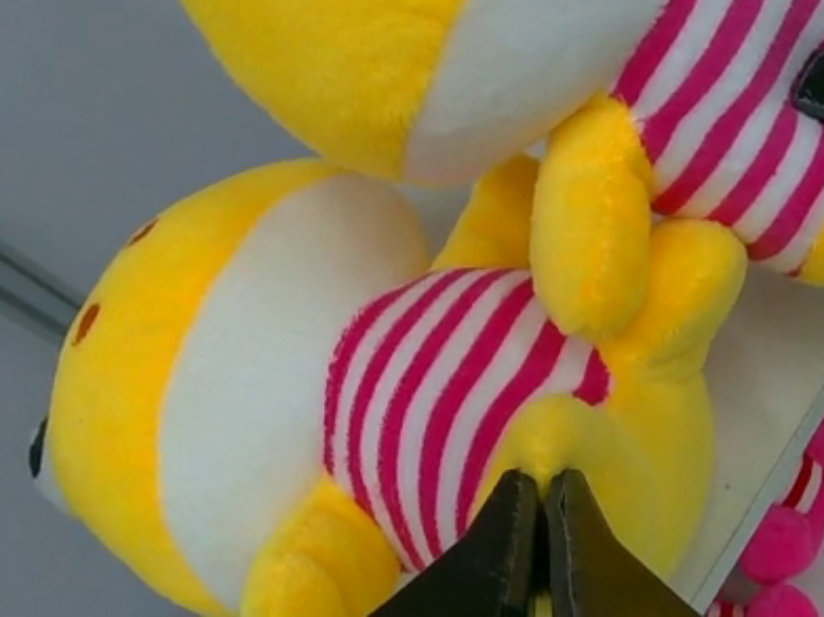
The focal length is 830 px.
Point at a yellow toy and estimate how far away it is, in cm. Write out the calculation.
Location: (289, 407)
Edge pixels: (52, 396), (704, 389)
Apparent size = sqrt((704 - 52)**2 + (396 - 389)**2) = 652 px
Real size ~ 16.0 cm
Distance from the camera = focal length * real size / apparent size = 830 * 16.0 / 652 = 20.4 cm
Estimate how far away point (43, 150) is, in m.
0.510
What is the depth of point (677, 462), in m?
0.184
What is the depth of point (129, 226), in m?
0.572
